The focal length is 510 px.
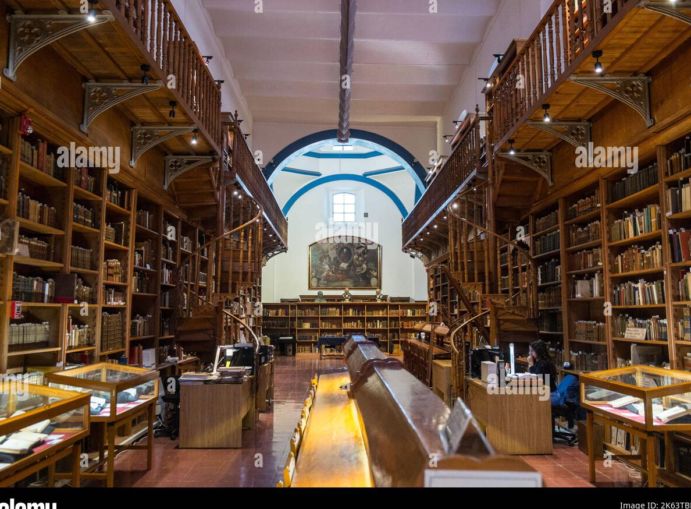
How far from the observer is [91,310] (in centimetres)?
525

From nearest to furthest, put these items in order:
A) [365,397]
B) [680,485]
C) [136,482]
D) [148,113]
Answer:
[365,397], [680,485], [136,482], [148,113]

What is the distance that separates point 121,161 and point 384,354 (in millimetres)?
3837

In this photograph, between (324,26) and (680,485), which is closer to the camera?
(680,485)

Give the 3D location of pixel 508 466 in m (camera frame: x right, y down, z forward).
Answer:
(0.36, 0.47, 1.13)

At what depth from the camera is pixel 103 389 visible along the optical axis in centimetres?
360

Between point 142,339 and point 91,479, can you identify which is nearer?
point 91,479

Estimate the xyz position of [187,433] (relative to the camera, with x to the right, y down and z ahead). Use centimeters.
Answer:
(-156, 177, 503)

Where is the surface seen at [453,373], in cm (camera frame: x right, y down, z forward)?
(121, 133, 569)

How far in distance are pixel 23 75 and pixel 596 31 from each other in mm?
4501

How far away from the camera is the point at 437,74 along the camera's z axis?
13414mm

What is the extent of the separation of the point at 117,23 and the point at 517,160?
5.02 metres

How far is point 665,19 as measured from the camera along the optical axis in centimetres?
370

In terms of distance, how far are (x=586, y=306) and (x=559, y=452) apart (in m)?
2.43

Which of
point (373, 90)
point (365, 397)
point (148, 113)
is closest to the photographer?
point (365, 397)

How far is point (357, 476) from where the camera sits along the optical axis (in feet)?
6.53

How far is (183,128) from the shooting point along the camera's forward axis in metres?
5.88

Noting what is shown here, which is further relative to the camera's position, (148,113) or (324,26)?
(324,26)

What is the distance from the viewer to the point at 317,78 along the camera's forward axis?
13444 millimetres

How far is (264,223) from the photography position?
12.9 metres

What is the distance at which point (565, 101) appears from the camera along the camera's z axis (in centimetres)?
518

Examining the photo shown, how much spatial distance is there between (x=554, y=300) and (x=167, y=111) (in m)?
5.54
